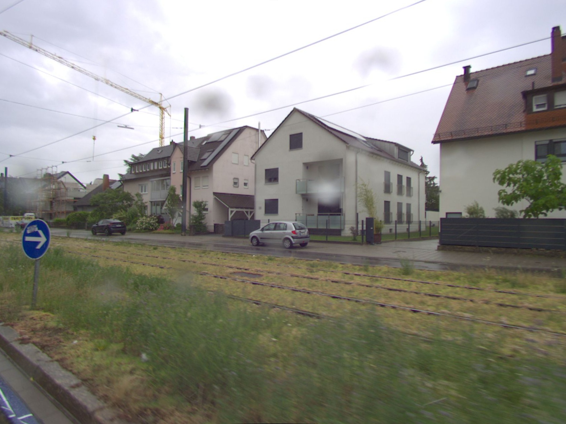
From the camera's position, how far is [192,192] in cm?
3969

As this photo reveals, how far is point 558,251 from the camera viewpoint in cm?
1517

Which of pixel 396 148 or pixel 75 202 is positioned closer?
pixel 396 148

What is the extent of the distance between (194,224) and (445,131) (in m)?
27.0

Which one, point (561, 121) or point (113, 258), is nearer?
point (113, 258)

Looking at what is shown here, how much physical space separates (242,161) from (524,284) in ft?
114

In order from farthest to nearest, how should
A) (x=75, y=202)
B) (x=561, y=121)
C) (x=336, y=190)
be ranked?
(x=75, y=202) > (x=336, y=190) > (x=561, y=121)

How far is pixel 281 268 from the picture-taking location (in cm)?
1166

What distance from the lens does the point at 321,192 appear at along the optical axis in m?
28.7

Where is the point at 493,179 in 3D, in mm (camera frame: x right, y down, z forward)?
(12390, -1875, 21056)

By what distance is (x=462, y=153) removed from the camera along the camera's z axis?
872 inches

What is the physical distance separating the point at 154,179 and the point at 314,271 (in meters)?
38.2

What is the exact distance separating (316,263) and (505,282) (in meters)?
5.57

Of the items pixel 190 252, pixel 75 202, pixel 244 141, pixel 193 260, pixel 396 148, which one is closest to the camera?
pixel 193 260

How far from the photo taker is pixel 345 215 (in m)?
27.8

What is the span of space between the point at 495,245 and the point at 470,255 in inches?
60.6

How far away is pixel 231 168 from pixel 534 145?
2798cm

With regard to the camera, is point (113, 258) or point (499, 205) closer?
point (113, 258)

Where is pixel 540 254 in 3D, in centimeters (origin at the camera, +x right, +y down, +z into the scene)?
(1115, 181, 1553)

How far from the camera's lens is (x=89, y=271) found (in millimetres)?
9209

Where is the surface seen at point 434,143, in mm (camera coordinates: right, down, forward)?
(9638, -4248, 22621)

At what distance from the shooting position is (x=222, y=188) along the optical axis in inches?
1519

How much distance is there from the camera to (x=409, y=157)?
39.6 meters
